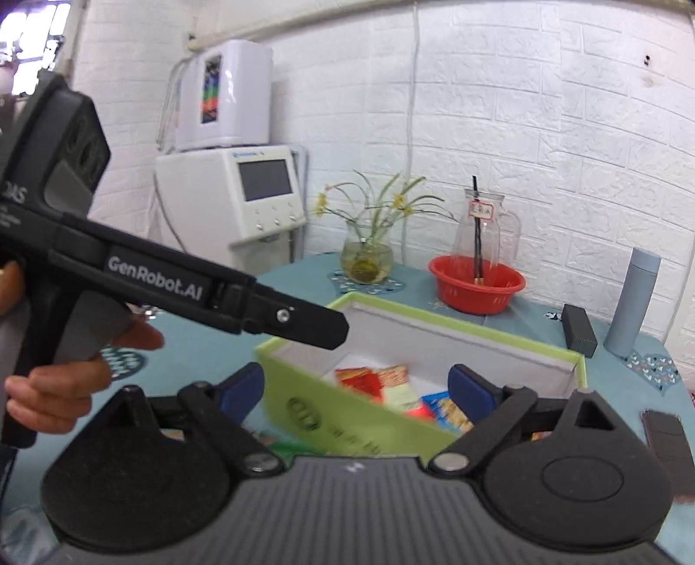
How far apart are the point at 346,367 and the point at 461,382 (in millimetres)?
296

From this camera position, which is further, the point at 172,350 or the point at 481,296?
the point at 481,296

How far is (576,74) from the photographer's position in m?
0.424

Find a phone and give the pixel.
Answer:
(666, 438)

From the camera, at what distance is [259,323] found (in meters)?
0.120

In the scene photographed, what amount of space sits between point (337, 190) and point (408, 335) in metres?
0.538

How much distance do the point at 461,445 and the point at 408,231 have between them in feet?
2.330

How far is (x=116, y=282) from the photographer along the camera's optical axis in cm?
8.0

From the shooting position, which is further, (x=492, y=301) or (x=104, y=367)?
(x=492, y=301)

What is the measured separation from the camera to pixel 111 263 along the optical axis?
0.079 m

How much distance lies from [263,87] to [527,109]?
62.8 centimetres

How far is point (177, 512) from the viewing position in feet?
0.123

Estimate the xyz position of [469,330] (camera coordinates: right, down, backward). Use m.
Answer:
(0.119, 0.045, -0.333)

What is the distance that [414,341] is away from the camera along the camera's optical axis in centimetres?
37.0

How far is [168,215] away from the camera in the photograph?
0.852m

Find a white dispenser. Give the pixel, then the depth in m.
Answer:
(256, 200), 0.723 m

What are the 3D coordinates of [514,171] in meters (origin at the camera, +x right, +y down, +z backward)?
(0.316, -0.237, -0.571)

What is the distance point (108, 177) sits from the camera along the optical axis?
2.501 feet

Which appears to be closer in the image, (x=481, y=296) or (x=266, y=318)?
(x=266, y=318)
